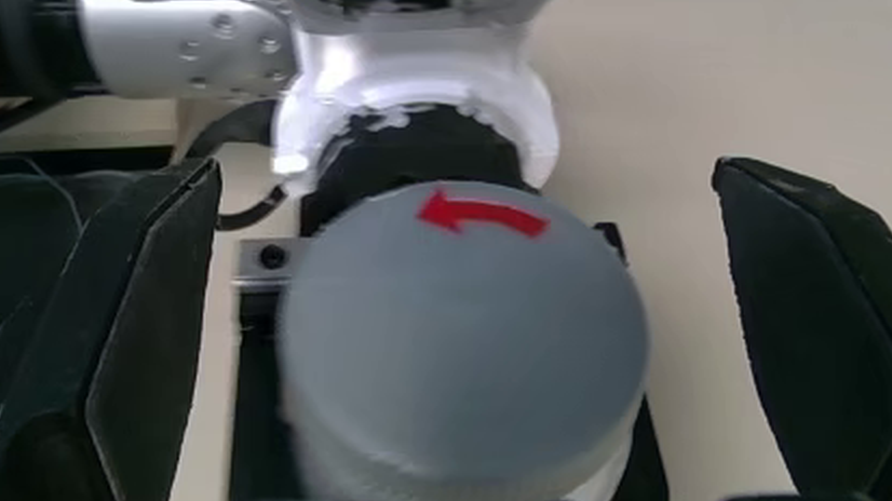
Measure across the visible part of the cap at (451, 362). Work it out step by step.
Physical size: about 5.0 cm
Endpoints: (279, 362), (646, 362)
Size in pixels = 646 - 279 = 367 px
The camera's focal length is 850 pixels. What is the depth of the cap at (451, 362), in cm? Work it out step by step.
Depth = focal length * physical size / size in pixels = 850 * 5.0 / 367 = 11.6 cm
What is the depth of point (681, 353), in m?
0.301
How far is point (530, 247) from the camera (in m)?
0.123
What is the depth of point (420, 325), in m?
0.112
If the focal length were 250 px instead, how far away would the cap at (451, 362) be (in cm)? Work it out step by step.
Depth = focal length * physical size / size in pixels = 250 * 5.0 / 367 = 3.4 cm
